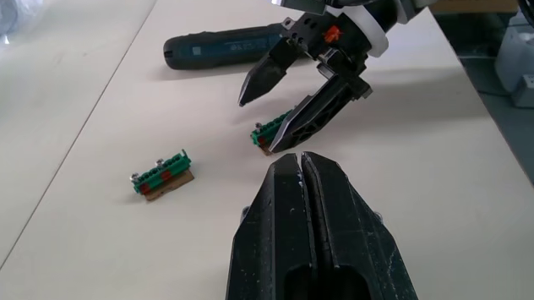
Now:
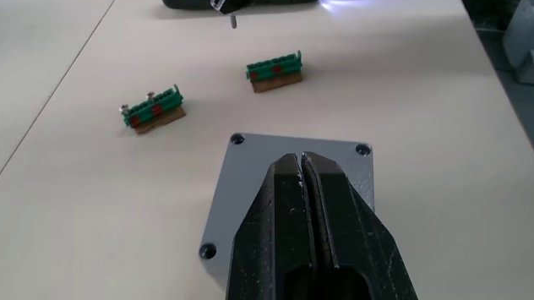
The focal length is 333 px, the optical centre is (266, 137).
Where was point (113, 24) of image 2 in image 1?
[119, 86]
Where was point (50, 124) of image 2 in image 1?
[61, 193]
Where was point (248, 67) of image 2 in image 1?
[256, 127]
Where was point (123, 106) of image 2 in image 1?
[133, 175]
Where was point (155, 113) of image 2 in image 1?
[164, 179]
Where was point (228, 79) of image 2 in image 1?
[233, 139]
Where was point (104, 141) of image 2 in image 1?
[115, 209]
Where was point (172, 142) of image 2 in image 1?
[182, 207]
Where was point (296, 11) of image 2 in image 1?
[295, 66]
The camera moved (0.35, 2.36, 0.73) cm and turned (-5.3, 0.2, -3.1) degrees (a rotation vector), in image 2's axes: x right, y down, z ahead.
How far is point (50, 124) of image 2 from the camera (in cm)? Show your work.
Same point in image 1: (61, 193)
Lens distortion: small
Corrected for the turn = (61, 193) rotated by (5.3, -0.2, 3.1) degrees = (59, 151)
Shift in y = 151 − 124 = 27 px
Pixels from centre = 151 − 137 = 14 px
Depth = (focal length × move down − pixels from centre × move ahead) ÷ shift = (333 × 2.36 − 14 × 0.73) ÷ 27 = (785.88 − 10.22) ÷ 27 = 775.66 ÷ 27 = 28.7 cm
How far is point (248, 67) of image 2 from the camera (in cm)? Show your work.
Same point in image 1: (256, 127)
Lens distortion: small
Corrected for the turn = (256, 127) rotated by (5.3, -0.2, 3.1) degrees = (256, 95)
Shift in y = 95 − 67 = 28 px
Pixels from centre = 95 − 137 = -42 px
Depth = (focal length × move down − pixels from centre × move ahead) ÷ shift = (333 × 2.36 − (-42) × 0.73) ÷ 28 = (785.88 − (-30.66)) ÷ 28 = 816.54 ÷ 28 = 29.2 cm
